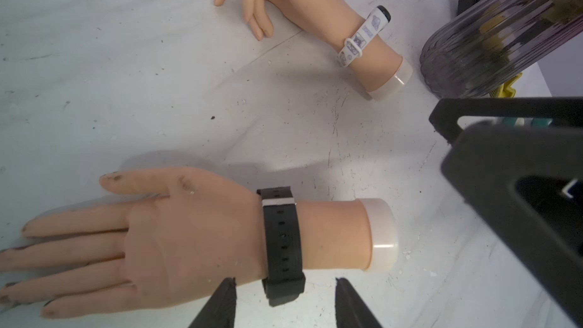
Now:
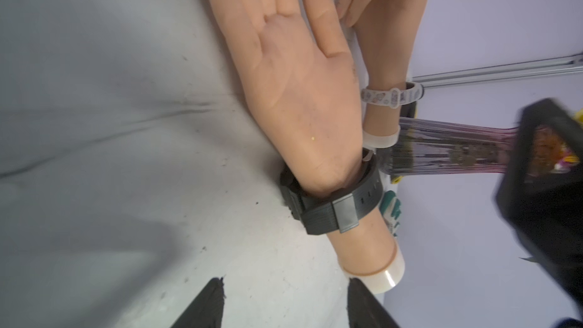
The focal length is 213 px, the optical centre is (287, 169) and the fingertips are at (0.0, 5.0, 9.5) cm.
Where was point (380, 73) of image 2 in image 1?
[326, 39]
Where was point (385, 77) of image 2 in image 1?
[332, 37]
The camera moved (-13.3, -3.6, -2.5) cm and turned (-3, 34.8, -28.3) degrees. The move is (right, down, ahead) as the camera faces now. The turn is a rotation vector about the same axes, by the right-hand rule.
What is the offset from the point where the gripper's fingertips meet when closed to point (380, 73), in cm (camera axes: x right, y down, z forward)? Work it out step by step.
Same point in image 1: (326, 39)
Lens distortion: small
With the camera's turn undone = (326, 39) rotated by (3, -34.8, 28.3) degrees = (260, 28)
Shift in x = 260 - 380 = -120 px
Pixels from centre = 260 - 287 = -27 px
Depth = (focal length · move right - pixels from centre · move ahead) / shift = (213 · (-13.3) - (-27) · (-2.5)) / (-120) = (-2832.9 - 67.5) / (-120) = -2900.4 / (-120) = 24.2 cm
Right of the camera ≈ 10.6 cm
Down from the camera ≈ -10.2 cm
Offset = (right, down, depth) - fingertips = (10.6, -10.2, 24.2) - (0.0, 5.0, 9.5) = (10.6, -15.2, 14.7) cm
Between the fingers? no
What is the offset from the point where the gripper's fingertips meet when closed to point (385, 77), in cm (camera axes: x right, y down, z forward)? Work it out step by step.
Same point in image 1: (332, 37)
Lens distortion: small
With the camera's turn undone = (332, 37) rotated by (3, -34.8, 28.3) degrees = (266, 32)
Shift in x = 266 - 385 = -119 px
Pixels from centre = 266 - 287 = -21 px
Depth = (focal length · move right - pixels from centre · move ahead) / shift = (213 · (-13.3) - (-21) · (-2.5)) / (-119) = (-2832.9 - 52.5) / (-119) = -2885.4 / (-119) = 24.2 cm
Right of the camera ≈ 11.2 cm
Down from the camera ≈ -9.8 cm
Offset = (right, down, depth) - fingertips = (11.2, -9.8, 24.2) - (0.0, 5.0, 9.5) = (11.2, -14.8, 14.7) cm
Between the fingers? no
